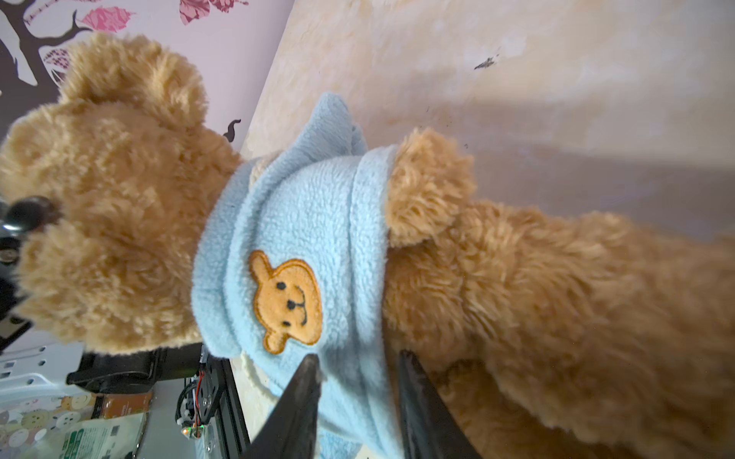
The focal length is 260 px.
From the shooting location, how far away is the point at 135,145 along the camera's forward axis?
11.1cm

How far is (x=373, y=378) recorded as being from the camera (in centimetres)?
8.6

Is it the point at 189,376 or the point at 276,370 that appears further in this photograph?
the point at 189,376

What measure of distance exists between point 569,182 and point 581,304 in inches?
3.76

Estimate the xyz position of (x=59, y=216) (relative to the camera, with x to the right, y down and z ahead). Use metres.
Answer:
(-0.120, 0.000, 0.104)

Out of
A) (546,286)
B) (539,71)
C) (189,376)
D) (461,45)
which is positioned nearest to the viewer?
(546,286)

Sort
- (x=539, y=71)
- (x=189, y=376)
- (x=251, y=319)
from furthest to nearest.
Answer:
(x=189, y=376) → (x=539, y=71) → (x=251, y=319)

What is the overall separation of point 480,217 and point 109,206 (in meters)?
0.144

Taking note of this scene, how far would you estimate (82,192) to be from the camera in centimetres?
10.5

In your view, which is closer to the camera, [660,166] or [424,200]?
[424,200]

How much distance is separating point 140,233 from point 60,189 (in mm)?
32

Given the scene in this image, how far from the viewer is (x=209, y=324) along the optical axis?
10.9 cm

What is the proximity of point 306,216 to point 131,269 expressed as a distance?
0.273 feet

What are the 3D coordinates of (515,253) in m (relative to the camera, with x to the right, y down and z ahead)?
(0.046, 0.010, 0.074)

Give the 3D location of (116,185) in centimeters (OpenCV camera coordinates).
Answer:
(-10.0, -1.3, 10.8)

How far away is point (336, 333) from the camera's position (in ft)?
0.286

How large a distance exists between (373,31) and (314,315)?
12.73 inches

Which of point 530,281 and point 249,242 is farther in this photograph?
point 249,242

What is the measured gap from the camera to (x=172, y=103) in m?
0.120

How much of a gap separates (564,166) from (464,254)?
10.0cm

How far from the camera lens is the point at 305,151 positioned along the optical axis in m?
0.115

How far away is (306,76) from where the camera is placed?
0.419 meters

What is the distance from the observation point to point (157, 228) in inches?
4.43
